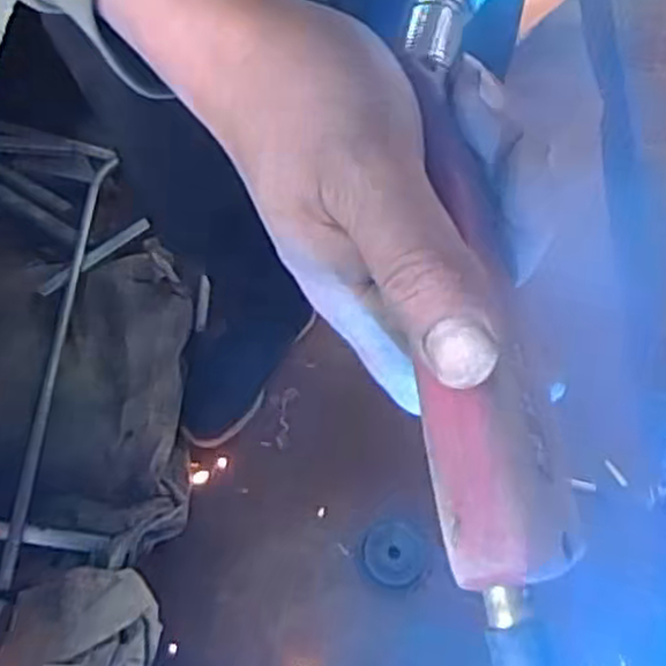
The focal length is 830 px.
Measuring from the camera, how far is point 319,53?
213mm

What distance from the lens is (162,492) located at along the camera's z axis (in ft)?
3.54

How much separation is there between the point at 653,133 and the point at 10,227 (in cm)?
119.0

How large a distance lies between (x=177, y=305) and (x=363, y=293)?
96.9cm

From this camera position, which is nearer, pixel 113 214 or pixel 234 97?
pixel 234 97

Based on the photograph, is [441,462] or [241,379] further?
[241,379]

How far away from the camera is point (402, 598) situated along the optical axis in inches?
41.74

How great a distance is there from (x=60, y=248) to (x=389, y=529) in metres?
0.61

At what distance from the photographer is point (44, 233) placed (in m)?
1.22

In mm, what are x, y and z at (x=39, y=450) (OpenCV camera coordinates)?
(-372, 146, 1061)

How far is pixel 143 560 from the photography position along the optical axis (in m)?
1.02

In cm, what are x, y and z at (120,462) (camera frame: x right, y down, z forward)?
(-27.4, 16.2, 108.3)

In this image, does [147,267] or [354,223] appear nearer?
[354,223]

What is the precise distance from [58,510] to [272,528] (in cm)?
26.8

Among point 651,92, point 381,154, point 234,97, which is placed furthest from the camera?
point 651,92

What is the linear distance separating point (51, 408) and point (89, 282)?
0.20 m

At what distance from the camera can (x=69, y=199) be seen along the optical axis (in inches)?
49.18

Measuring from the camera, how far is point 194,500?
3.587ft

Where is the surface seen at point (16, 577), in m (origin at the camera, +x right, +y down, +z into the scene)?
(-0.368, 0.279, 0.990)

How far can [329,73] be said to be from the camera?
0.686ft

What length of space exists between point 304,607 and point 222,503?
6.35 inches

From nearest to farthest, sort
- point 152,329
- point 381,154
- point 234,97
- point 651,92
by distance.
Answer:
point 381,154 < point 234,97 < point 651,92 < point 152,329

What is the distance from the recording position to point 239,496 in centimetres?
110.7
